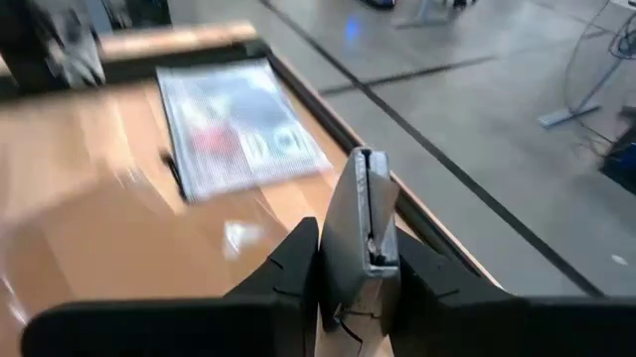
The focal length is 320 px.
| sensor-to-surface at (121, 88) distance | 0.52 m |
| the surface at (121, 88)–the surface at (366, 110) distance | 1.61 m |
| the surface at (525, 59) camera depth | 2.79 m |
| the surface at (366, 110) z distance from camera | 1.98 m |
| distance from camera to the surface at (509, 210) | 1.55 m |
| the surface at (568, 130) observed depth | 2.11 m |
| the surface at (511, 79) depth | 2.51 m |
